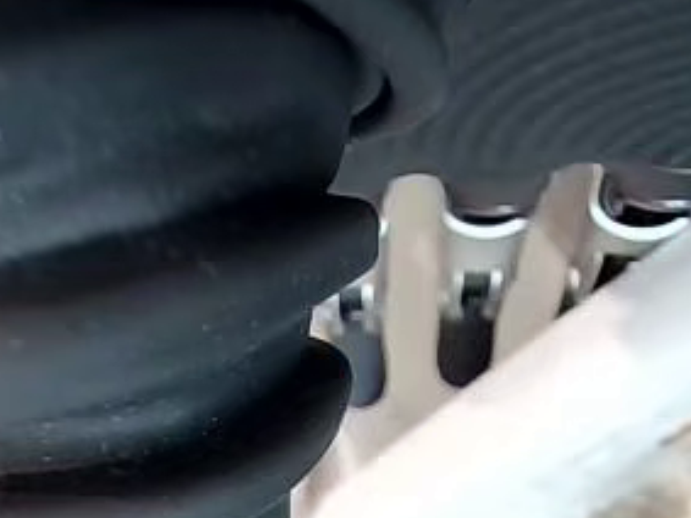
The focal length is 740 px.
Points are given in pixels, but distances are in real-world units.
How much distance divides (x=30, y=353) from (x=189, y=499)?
0.017 meters

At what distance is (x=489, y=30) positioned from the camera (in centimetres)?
7.3

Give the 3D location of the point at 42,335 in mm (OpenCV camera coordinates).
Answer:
(-19, 5, 49)

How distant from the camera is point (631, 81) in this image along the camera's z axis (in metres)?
0.080

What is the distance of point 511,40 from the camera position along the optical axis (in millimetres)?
74

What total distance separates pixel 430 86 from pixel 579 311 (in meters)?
0.089

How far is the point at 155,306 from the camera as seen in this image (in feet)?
0.167

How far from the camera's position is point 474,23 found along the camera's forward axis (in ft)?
0.238

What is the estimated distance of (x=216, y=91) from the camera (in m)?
0.050

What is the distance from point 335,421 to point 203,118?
32 millimetres

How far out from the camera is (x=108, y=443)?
56 millimetres

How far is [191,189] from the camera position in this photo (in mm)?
52

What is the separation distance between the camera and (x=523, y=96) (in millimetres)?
82

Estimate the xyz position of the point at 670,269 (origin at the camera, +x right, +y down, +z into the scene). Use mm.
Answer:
(58, 2, 131)

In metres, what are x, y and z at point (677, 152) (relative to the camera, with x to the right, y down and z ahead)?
(0.041, -0.013, 0.092)

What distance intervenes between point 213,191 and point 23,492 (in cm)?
2.7
